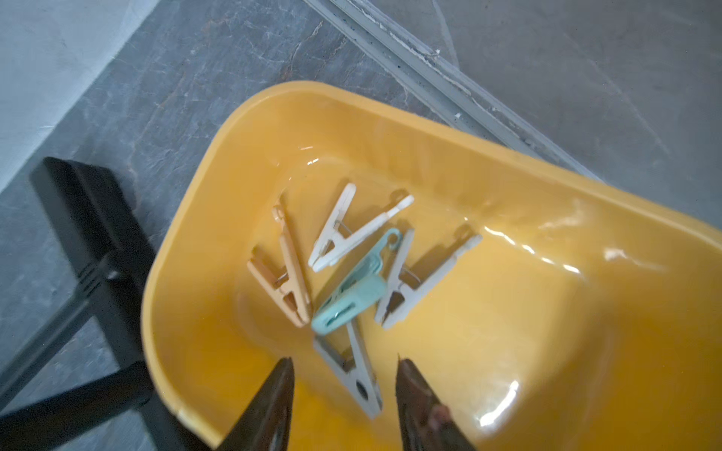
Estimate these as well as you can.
Question: What's the sideways correction so the jaws line up with the grey clothespin at [355, 375]?
Answer: 4 mm to the right

Question: Where is the yellow bin at [508, 312] left-right relative to the gripper fingers, and how far?
Answer: 95 mm to the right

Question: How much up-down offset separates the grey clothespin at [355, 375] from the TCP's approach line in the tool frame?
Answer: 58 mm down

Question: Tell me the along-axis distance from the gripper's tips to the grey clothespin at [355, 375].
Answer: ~38 mm

Question: Depth to the yellow bin at [508, 312], please.
Answer: ~151 mm

